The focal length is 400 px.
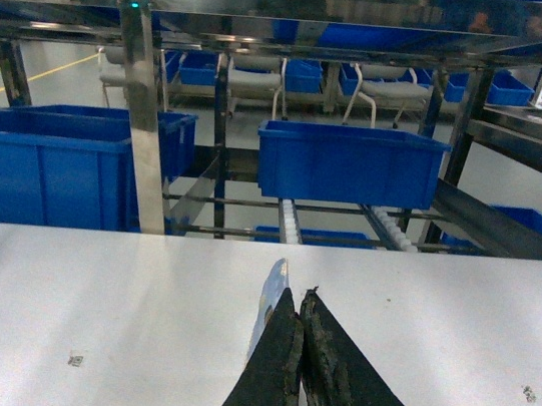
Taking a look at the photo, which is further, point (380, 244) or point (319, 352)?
point (380, 244)

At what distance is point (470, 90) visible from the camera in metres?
1.14

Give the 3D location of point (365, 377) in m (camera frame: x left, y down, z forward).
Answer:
(-0.017, 0.031, 0.071)

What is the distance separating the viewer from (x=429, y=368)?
426 mm

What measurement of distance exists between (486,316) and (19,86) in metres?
1.43

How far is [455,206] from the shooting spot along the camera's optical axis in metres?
1.03

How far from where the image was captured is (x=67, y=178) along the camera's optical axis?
65.3cm

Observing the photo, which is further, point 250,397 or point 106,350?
point 106,350

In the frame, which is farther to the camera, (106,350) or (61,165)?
(61,165)

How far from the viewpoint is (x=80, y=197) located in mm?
664

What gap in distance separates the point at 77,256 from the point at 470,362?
20.17 inches

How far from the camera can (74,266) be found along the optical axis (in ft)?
1.76

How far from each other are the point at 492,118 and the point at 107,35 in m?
1.04

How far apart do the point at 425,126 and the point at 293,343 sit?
131.4 cm

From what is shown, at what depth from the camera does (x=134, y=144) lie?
54.6 cm

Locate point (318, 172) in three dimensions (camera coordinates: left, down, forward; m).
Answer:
(-0.120, -0.076, 1.023)

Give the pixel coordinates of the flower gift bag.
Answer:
(278, 285)

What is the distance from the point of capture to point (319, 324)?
0.08m
